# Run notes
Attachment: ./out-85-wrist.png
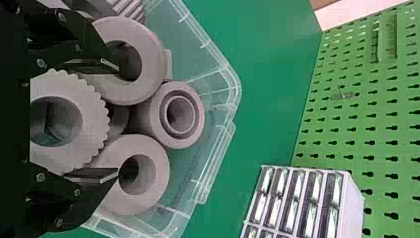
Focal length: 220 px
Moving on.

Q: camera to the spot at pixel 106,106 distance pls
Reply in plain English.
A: Close to 296mm.
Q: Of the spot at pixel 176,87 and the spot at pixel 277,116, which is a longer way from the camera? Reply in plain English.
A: the spot at pixel 277,116
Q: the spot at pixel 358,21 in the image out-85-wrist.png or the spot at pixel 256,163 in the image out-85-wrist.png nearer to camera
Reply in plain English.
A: The spot at pixel 256,163 in the image out-85-wrist.png, by the look of it.
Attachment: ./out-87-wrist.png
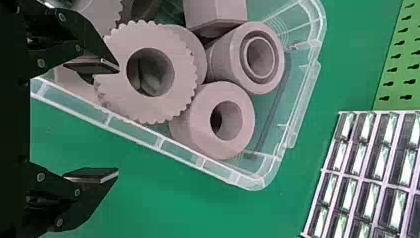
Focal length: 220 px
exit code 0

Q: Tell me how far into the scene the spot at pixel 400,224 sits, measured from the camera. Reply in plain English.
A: I'd say 370mm.
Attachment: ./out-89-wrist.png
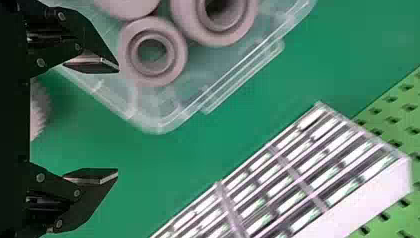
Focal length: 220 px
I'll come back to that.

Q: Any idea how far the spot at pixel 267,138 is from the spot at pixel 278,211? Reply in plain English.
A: Just about 183mm.
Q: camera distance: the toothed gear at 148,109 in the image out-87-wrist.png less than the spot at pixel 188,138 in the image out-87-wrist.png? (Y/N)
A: Y
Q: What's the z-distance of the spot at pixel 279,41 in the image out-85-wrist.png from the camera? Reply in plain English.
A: Depth: 769mm.
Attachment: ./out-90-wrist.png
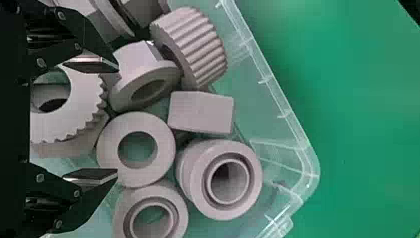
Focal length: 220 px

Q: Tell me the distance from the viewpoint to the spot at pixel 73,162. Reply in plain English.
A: It's roughly 297mm from the lens.
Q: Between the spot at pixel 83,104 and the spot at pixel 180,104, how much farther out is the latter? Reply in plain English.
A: 70mm.
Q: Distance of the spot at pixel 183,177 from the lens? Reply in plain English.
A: It's roughly 278mm from the lens.
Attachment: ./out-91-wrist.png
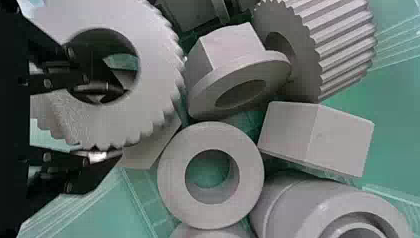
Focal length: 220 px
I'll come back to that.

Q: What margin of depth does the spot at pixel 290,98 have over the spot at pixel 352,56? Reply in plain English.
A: Around 54mm, I think.
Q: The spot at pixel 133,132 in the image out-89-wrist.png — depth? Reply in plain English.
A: The depth is 427mm.
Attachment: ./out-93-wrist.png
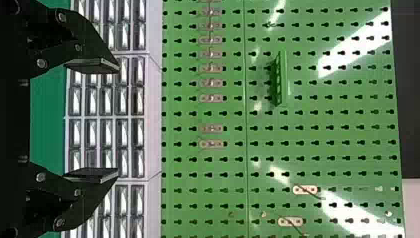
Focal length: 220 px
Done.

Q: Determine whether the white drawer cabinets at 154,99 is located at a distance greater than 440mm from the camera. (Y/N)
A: Y
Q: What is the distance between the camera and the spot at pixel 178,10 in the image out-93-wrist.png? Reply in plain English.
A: The spot at pixel 178,10 in the image out-93-wrist.png sits about 744mm away.
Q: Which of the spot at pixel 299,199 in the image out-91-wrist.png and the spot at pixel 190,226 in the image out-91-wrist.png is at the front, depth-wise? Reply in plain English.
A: It's the spot at pixel 299,199 in the image out-91-wrist.png.
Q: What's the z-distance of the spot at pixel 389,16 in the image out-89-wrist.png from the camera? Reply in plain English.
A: The camera is 478mm from the spot at pixel 389,16 in the image out-89-wrist.png.
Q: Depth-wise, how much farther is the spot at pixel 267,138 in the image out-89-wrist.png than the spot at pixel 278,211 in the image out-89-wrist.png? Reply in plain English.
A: 120mm, approximately.
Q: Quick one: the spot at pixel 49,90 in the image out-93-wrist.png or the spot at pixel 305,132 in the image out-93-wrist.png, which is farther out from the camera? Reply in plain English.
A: The spot at pixel 305,132 in the image out-93-wrist.png is further.
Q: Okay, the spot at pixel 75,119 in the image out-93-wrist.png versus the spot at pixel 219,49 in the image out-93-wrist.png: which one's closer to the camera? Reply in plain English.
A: The nearer one is the spot at pixel 75,119 in the image out-93-wrist.png.
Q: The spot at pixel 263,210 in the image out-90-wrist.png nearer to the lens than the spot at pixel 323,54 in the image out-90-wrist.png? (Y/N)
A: Y
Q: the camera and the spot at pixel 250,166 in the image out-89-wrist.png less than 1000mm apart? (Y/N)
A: Y
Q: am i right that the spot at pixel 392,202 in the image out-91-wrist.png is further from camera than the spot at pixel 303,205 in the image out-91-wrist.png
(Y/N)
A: Y
